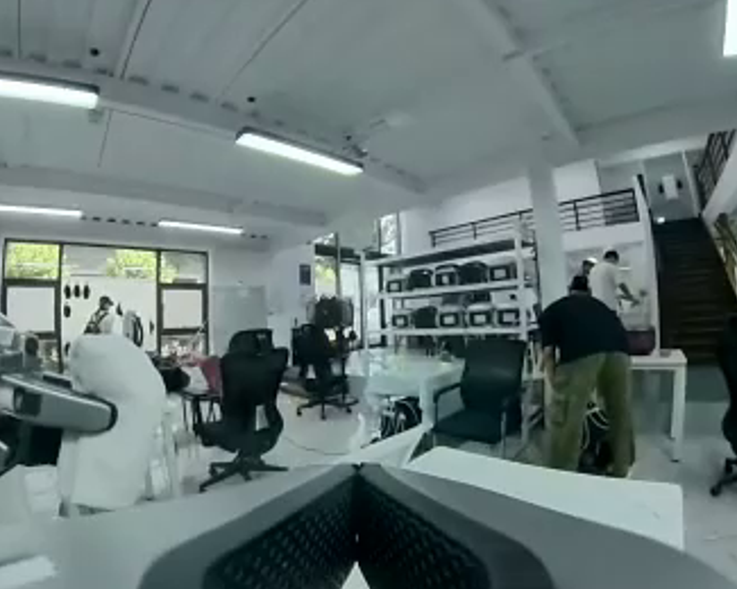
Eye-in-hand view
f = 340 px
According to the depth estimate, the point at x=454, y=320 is 3.52 m from the camera.
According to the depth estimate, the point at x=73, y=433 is 0.22 m from the camera.
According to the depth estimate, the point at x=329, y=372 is 4.03 m from the camera.
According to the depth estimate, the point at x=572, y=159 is 3.01 m from the camera.
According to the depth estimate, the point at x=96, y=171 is 3.09 m from the camera.
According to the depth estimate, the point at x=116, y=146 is 2.72 m from the camera.
